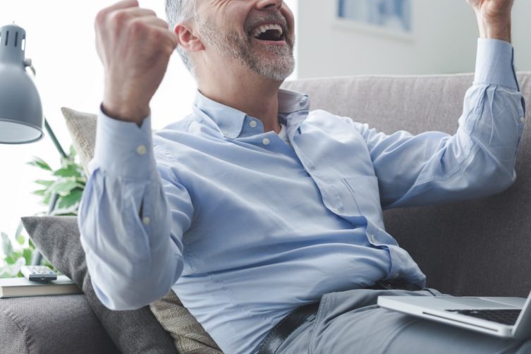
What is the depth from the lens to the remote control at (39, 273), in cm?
142.4
